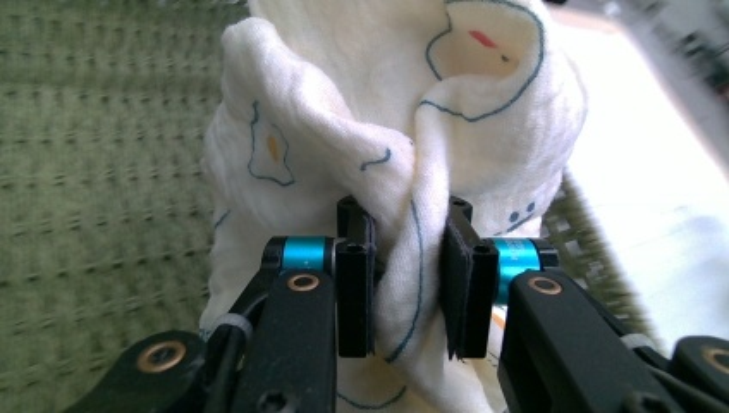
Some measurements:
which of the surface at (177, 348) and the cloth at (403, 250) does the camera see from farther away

the cloth at (403, 250)

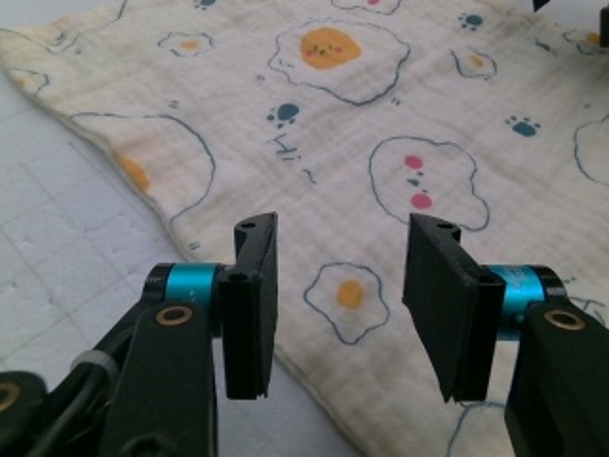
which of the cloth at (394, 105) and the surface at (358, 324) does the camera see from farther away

the cloth at (394, 105)

